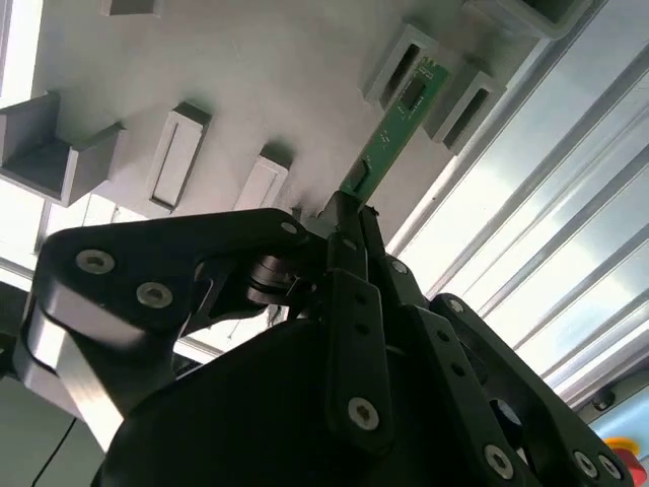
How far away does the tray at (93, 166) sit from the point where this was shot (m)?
0.199
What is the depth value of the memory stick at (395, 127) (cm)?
16.3
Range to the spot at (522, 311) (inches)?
10.6
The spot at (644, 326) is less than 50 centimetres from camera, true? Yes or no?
yes
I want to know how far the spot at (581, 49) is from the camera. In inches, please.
7.4
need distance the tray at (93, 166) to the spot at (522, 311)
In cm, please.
27.3
